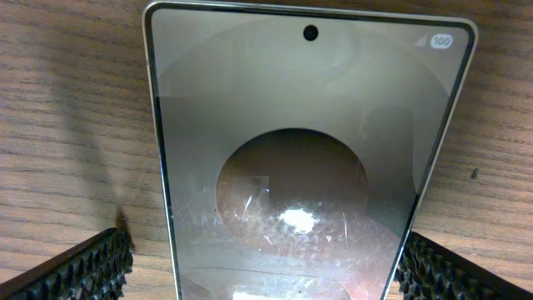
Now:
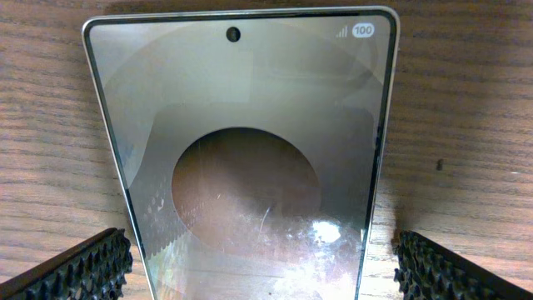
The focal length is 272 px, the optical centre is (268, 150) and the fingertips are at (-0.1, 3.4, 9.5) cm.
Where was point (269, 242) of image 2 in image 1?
[308, 243]
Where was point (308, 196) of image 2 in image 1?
[355, 199]
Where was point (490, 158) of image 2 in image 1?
[521, 170]
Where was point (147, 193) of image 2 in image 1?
[189, 189]
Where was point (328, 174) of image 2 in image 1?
[379, 179]
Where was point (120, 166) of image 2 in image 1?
[163, 159]
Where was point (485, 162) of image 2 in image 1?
[515, 173]
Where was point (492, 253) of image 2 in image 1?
[505, 256]
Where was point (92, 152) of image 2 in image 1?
[126, 143]
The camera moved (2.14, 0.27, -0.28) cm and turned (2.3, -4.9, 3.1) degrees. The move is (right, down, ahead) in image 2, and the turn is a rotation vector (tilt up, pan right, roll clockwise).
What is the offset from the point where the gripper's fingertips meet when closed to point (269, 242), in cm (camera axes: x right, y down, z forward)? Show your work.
Same point in image 1: (308, 243)
Lens distortion: small
Without the rotation = (308, 243) rotated by (-2.3, 4.9, -3.1) degrees = (338, 254)
Disparity in x = 338 - 269 = 69 px
Pixels from centre = 338 - 268 = 70 px
Depth = (focal length * move right - pixels from centre * move ahead) / disparity = (272 * 2.14 - 70 * (-0.28)) / 69 = (582.08 - (-19.6)) / 69 = 601.68 / 69 = 8.7 cm
Right of the camera = (x - centre x) * depth / focal length = (269 - 268) * 8.7 / 272 = 0.0 cm
Down from the camera = (y - centre y) * depth / focal length = (242 - 150) * 8.7 / 272 = 2.9 cm
From the fingertips = (right, down, depth) - fingertips = (0.0, 2.9, 8.7) - (-0.1, 3.4, 9.5) = (0.1, -0.5, -0.8) cm
If I closed now, would that point be between the fingertips? yes
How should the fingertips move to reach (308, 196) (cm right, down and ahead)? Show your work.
Same point in image 1: (355, 199)
Lens distortion: small
Without the rotation = (355, 199) rotated by (-2.3, 4.9, -3.1) degrees = (385, 207)
Disparity in x = 385 - 308 = 77 px
Pixels from centre = 385 - 268 = 117 px
Depth = (focal length * move right - pixels from centre * move ahead) / disparity = (272 * 2.14 - 117 * (-0.28)) / 77 = (582.08 - (-32.76)) / 77 = 614.84 / 77 = 8.0 cm
Right of the camera = (x - centre x) * depth / focal length = (308 - 268) * 8.0 / 272 = 1.2 cm
Down from the camera = (y - centre y) * depth / focal length = (196 - 150) * 8.0 / 272 = 1.4 cm
From the fingertips = (right, down, depth) - fingertips = (1.2, 1.4, 8.0) - (-0.1, 3.4, 9.5) = (1.3, -2.0, -1.5) cm
If I closed now, would that point be between the fingertips? no
